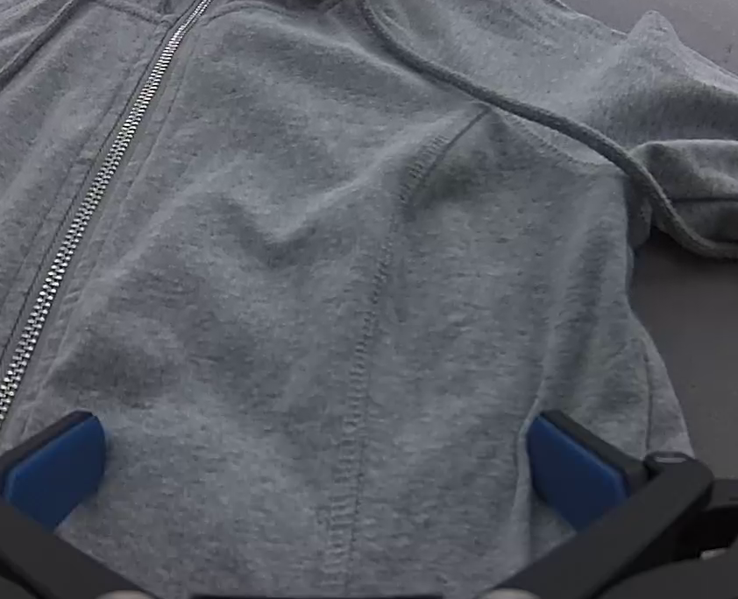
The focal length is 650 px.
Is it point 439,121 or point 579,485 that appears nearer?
point 579,485

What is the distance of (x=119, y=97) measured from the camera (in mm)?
230

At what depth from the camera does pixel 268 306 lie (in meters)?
0.172

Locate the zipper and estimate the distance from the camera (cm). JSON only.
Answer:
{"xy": [99, 195], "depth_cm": 19.8}

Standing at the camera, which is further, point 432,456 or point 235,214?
point 235,214

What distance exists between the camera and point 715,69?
265 mm

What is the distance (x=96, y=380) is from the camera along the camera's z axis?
15.3 centimetres

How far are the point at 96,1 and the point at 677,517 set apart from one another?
0.318m

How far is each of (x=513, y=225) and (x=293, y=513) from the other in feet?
0.363

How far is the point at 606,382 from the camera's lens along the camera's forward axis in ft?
0.511

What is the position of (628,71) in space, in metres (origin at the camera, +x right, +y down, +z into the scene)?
(0.106, -0.090, 0.236)

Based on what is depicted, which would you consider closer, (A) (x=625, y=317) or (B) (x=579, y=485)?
(B) (x=579, y=485)

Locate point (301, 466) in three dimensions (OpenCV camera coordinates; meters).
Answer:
(-0.015, 0.038, 0.144)

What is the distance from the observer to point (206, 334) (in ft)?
0.541

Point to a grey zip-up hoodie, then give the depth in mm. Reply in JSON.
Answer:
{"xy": [273, 141], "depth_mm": 216}

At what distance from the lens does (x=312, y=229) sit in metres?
0.185

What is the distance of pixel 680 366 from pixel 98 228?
180 mm

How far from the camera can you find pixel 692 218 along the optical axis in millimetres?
195

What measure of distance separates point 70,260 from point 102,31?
0.462ft
